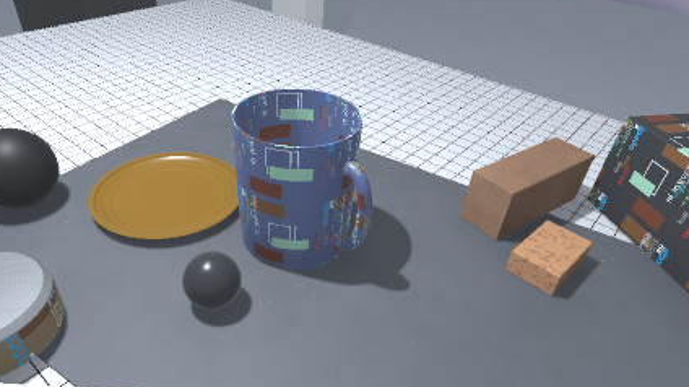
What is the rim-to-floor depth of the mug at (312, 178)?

~10 cm.

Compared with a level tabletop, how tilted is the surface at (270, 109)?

~90°.

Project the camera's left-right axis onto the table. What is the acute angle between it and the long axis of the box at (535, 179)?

~37°.

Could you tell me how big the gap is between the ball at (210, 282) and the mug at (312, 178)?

~3 cm.

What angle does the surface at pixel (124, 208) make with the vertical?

~87°.

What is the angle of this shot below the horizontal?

~35°.

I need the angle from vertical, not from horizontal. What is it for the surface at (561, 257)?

~89°.

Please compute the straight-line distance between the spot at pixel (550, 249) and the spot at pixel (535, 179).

~6 cm.

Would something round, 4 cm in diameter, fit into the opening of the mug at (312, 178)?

Yes.

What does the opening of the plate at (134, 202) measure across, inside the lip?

~13 cm.

